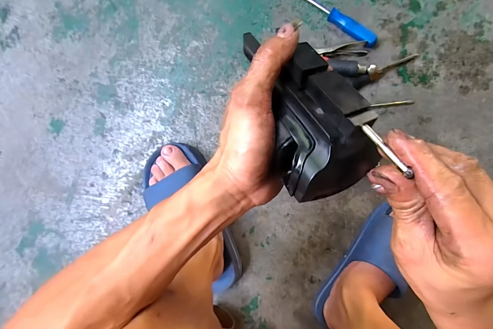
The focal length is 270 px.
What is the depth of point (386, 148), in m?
0.164
